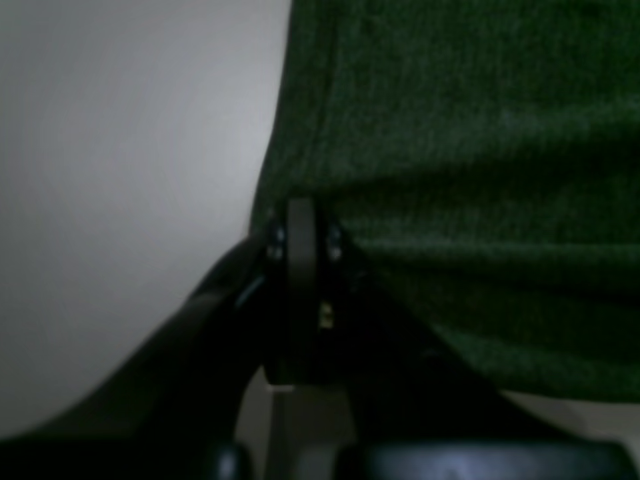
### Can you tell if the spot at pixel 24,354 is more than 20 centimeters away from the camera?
no

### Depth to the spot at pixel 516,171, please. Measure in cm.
~12.7 centimeters

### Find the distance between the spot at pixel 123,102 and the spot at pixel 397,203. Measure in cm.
~11.1 centimeters

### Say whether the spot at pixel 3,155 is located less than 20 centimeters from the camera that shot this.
yes

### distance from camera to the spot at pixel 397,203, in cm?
~12.9 centimeters

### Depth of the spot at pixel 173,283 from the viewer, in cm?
~12.7 centimeters

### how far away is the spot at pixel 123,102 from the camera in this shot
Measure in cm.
~13.7 centimeters

